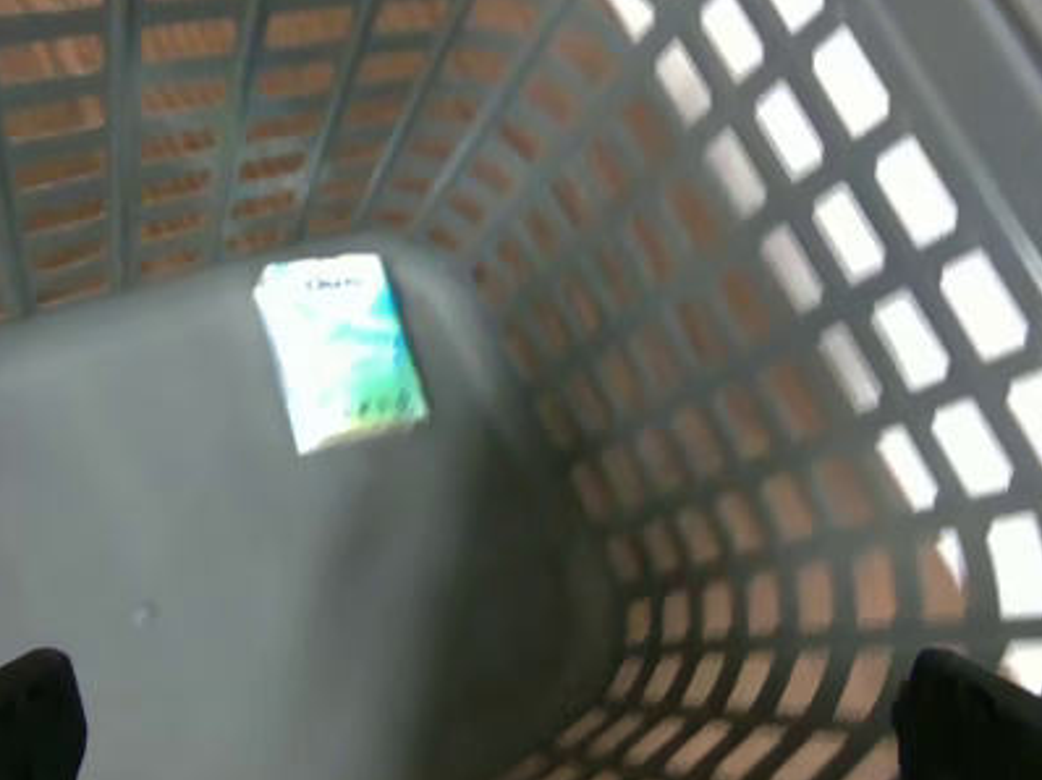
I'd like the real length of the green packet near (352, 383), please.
Based on the photo, the length of the green packet near (352, 383) is estimated at 0.075 m.
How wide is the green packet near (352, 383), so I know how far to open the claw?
For the green packet near (352, 383), the width is 0.053 m.
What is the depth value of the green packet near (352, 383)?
In this image, the depth of the green packet near (352, 383) is roughly 0.339 m.
